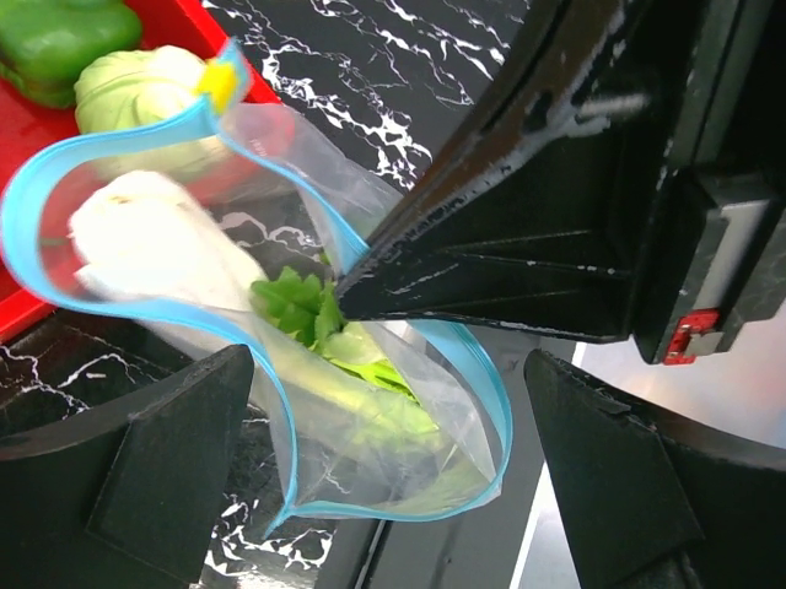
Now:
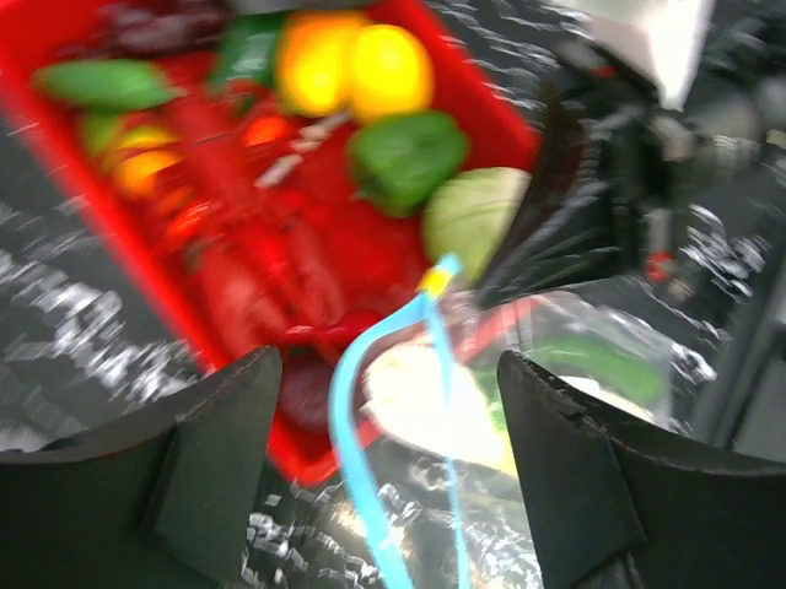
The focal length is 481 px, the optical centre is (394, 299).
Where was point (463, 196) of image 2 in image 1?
[109, 67]
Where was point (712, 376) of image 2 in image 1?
hidden
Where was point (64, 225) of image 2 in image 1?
out of view
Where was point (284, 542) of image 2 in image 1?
out of view
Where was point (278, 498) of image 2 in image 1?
out of view
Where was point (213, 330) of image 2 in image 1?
out of view
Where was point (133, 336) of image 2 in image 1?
out of view
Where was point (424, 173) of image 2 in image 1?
[62, 38]
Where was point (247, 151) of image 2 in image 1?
out of view
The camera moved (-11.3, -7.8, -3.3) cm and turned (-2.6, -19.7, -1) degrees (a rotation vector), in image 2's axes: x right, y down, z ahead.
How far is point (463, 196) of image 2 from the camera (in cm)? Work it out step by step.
Match in image 1: (109, 67)
Lens distortion: small
Corrected for the turn = (109, 67) rotated by (2.6, 19.7, 1) degrees = (301, 67)
Parallax in x = 301 - 463 = -162 px
Pixels from centre = 301 - 394 = -93 px
Depth = (focal length · move right - pixels from centre · move ahead) / parallax = (481 · (-11.3) - (-93) · (-3.3)) / (-162) = (-5435.3 - 306.9) / (-162) = -5742.2 / (-162) = 35.4 cm
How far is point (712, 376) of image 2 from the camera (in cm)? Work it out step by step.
Match in image 1: hidden, so can't triangulate
Depth by eye ≈ 42.0 cm
